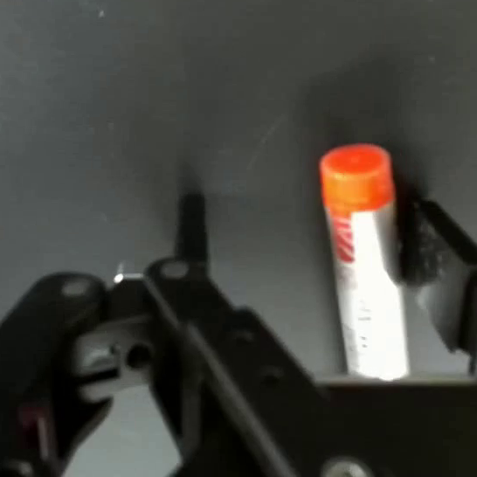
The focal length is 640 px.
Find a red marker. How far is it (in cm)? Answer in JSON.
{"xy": [368, 293], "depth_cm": 16.5}
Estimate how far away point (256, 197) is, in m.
0.167
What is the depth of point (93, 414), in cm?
11.8
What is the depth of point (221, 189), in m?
0.166
